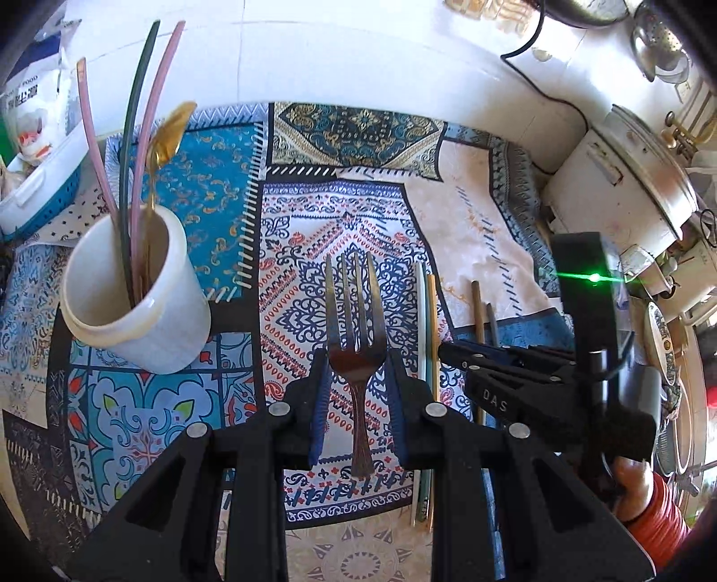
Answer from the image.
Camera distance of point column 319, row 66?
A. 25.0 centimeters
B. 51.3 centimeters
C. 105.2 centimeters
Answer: A
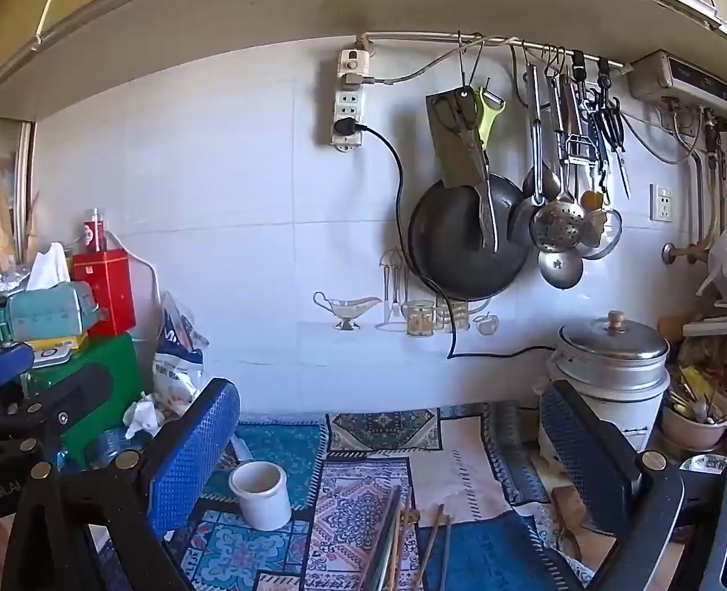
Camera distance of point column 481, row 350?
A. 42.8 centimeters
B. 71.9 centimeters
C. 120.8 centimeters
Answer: B
